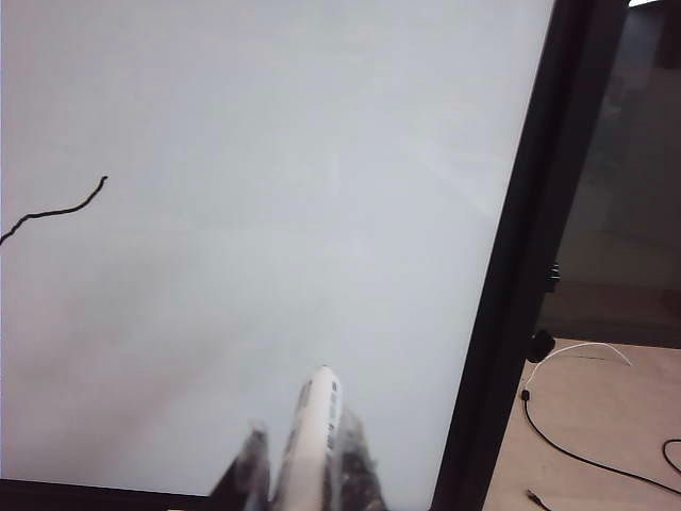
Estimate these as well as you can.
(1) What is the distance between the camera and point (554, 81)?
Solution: Around 0.274 m
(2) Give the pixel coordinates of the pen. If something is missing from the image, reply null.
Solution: (311, 437)
